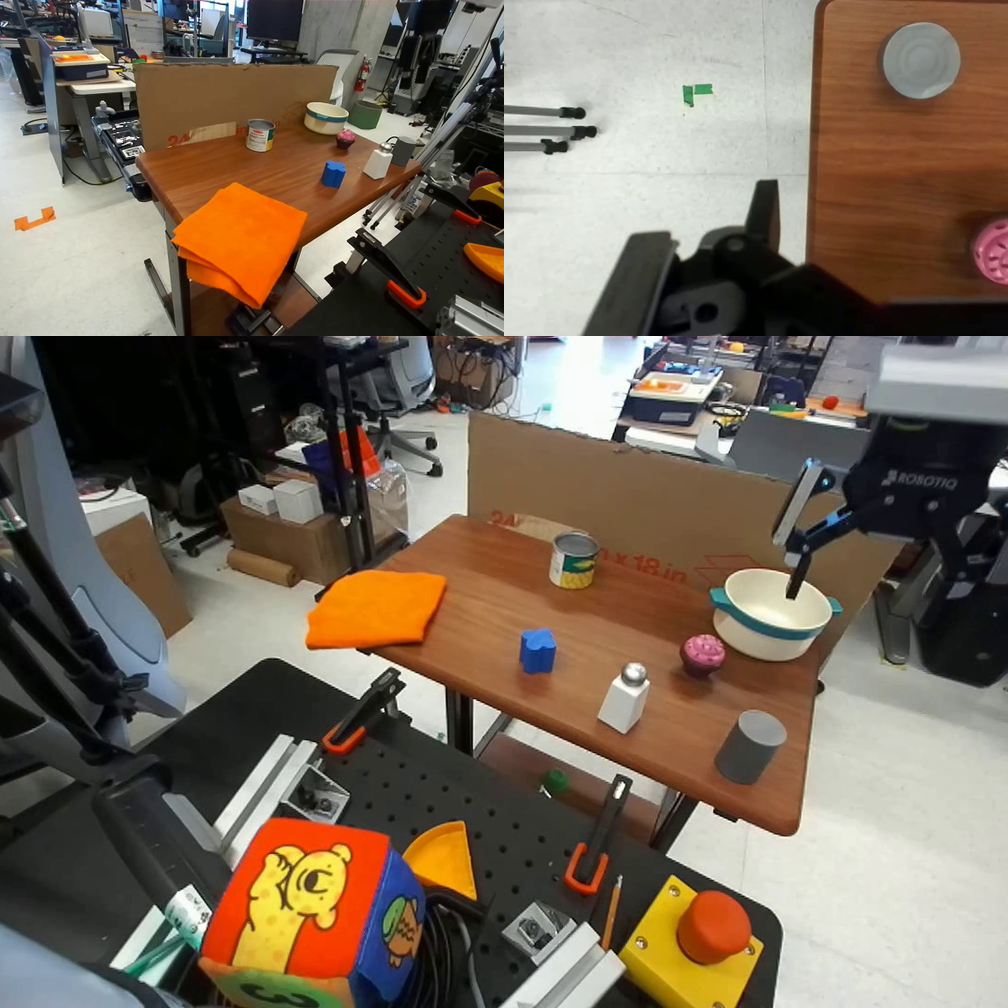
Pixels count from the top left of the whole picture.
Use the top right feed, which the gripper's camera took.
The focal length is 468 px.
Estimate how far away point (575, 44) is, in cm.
108.8
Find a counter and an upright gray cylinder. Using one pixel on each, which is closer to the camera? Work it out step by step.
Counter: at (887, 164), depth: about 34.1 cm
Upright gray cylinder: at (921, 61), depth: about 26.8 cm
Comparison: 26.8 < 34.1
Closer: upright gray cylinder
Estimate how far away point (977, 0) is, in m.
0.321
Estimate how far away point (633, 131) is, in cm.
111.9
